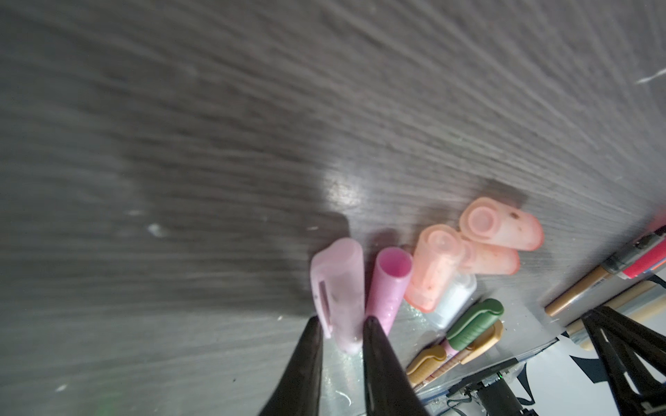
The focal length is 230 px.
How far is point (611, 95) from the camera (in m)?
0.08
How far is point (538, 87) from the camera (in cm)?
6.4
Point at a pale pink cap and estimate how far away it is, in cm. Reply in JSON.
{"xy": [438, 253], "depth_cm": 8.0}
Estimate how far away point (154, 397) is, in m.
0.10
